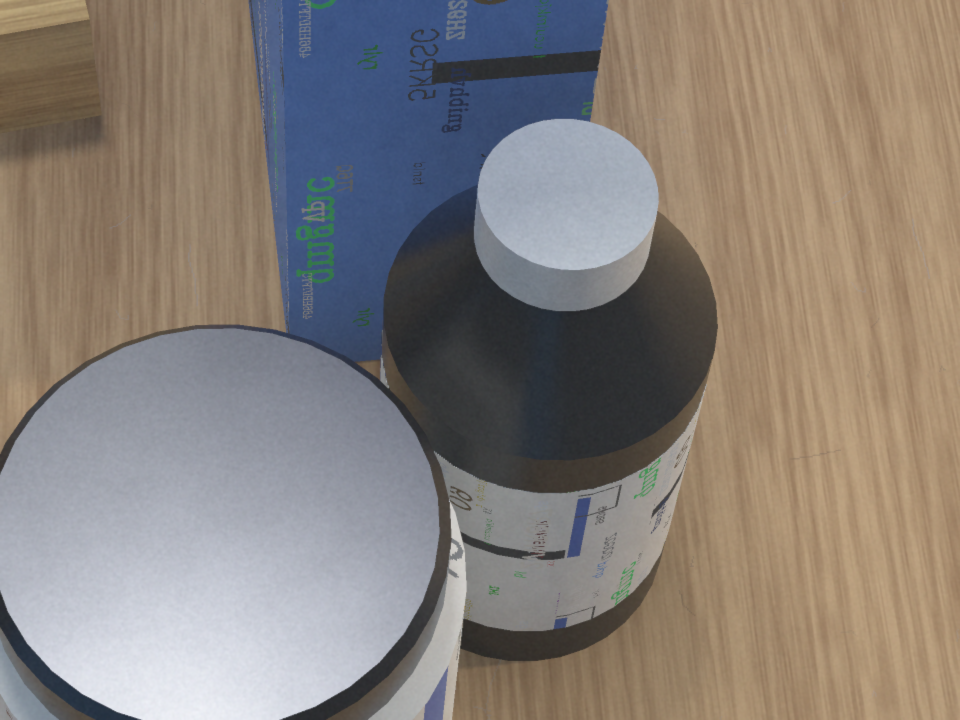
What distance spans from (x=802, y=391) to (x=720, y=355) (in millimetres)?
19

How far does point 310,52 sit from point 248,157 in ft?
0.41

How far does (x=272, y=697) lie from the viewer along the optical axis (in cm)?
39.1

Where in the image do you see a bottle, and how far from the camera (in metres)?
(553,380), 0.440 metres

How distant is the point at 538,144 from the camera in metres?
0.43

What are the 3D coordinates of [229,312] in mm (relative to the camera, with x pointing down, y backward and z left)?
(-10, -559, 54)

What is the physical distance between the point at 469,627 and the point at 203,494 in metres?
0.12

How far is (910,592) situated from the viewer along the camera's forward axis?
534 millimetres

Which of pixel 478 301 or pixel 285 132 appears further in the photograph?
pixel 285 132

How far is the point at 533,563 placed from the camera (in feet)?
1.58

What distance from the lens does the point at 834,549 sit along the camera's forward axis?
1.764 feet

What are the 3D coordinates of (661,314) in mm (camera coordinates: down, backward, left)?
(-8, -445, -31)

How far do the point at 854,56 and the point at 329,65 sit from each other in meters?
0.18

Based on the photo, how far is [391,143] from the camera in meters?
0.48

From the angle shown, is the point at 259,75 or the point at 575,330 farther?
the point at 259,75

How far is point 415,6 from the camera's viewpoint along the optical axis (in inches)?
17.68

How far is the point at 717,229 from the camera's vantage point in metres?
0.58

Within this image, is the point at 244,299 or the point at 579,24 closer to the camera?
the point at 579,24
